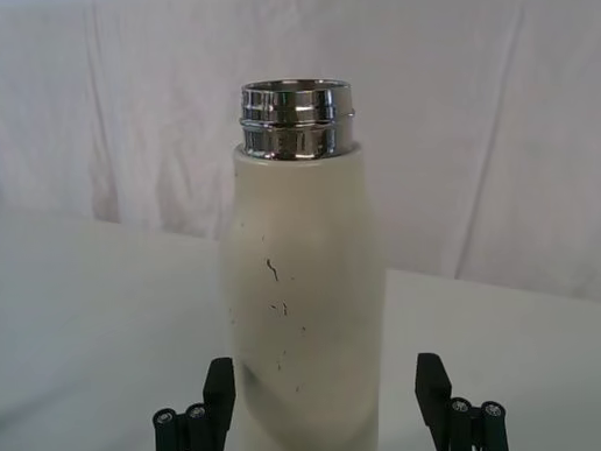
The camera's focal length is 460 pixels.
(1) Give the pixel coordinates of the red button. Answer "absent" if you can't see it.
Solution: absent
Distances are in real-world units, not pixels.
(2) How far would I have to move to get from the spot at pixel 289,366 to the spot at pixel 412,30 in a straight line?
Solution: 40.3 cm
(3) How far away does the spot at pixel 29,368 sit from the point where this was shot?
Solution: 36.9 cm
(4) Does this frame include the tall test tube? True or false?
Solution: False
